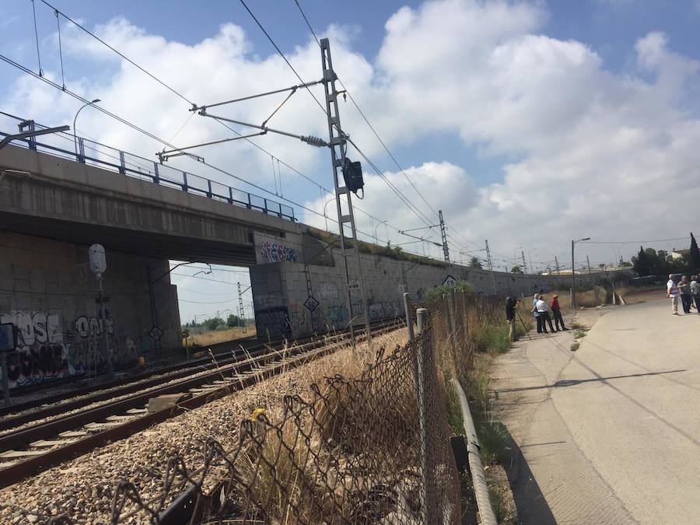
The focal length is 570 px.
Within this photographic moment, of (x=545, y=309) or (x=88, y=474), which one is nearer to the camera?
(x=88, y=474)

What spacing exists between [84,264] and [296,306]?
13.7 meters

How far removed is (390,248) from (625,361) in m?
49.9

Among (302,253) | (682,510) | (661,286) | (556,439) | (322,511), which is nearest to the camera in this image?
(322,511)

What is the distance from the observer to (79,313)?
24.9m

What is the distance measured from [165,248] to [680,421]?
2805cm

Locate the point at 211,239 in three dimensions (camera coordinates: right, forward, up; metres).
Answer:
(-7.20, 29.69, 1.17)

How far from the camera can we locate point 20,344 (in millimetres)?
20781

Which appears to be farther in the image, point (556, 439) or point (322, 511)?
point (556, 439)

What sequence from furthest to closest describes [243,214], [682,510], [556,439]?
[243,214], [556,439], [682,510]

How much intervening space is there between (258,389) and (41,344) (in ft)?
64.9

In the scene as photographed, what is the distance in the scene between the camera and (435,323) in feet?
30.6

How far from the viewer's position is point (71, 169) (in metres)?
20.3

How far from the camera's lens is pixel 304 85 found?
16.5 metres

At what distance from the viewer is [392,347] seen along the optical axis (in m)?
8.43

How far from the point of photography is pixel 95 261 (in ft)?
68.0

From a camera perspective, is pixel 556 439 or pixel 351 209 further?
pixel 351 209

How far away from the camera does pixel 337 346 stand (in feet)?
24.9

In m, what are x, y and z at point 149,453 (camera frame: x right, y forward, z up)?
(-2.15, 6.14, -2.05)

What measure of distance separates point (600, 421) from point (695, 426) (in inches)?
43.9

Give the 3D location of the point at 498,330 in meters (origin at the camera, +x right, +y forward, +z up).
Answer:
(5.01, 19.34, -2.29)

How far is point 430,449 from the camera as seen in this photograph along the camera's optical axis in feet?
11.9

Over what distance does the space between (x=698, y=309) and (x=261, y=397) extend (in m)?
19.6
